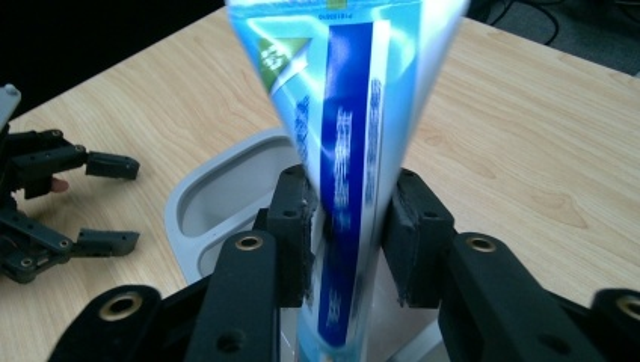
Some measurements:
Prompt: camera to the spot at 542,80 distance pls
In centimeters, please.
Response: 30.6

Prompt: Estimate the distance between the camera and the spot at 547,163. In centimeters, please.
Response: 25.7

Prompt: what is distance of the spot at 390,65 to the camera
In centimeters, please.
Response: 7.5

Prompt: Is the spot at 446,89 less than 60 centimeters out from the lens? True or false?
Response: true

Prompt: Looking at this photo, what's the depth of the spot at 586,109? In centimeters, please.
Response: 28.1

Prompt: The spot at 358,239 is how far from the camera? In centimeters, please.
Response: 8.5

